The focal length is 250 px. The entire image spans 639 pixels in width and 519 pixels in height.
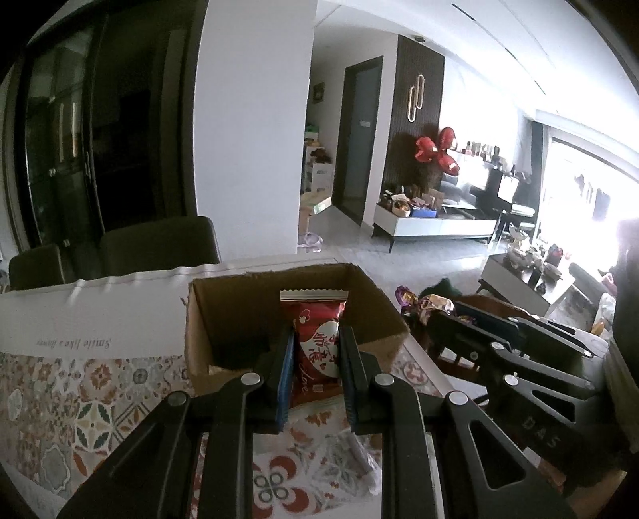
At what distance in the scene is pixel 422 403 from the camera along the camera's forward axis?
0.231ft

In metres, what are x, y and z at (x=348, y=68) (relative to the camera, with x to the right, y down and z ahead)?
(0.429, -2.763, 2.473)

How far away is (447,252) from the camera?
8.501 feet

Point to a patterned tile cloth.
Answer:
[79,391]

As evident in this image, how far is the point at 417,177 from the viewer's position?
7.991 ft

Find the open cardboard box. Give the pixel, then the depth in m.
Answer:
(223, 308), 0.321 m

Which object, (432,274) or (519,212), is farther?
(519,212)

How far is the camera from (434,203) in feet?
7.817

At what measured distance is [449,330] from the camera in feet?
0.402

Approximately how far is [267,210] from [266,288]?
1129mm

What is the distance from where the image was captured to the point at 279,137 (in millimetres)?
1162

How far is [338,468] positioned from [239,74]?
1.464m

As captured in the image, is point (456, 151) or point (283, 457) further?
point (456, 151)

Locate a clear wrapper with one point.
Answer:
[352, 455]

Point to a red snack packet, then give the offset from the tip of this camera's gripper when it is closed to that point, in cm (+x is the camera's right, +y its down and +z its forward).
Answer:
[315,347], offset (0.0, 0.0, -2.2)

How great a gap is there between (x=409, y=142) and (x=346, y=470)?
8.839 feet

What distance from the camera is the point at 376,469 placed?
22.5cm

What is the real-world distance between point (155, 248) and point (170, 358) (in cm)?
35.8

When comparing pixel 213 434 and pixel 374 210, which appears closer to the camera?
pixel 213 434

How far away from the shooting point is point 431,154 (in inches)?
84.90

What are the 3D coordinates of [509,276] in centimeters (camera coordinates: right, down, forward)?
(148.2, 3.7, 146.6)
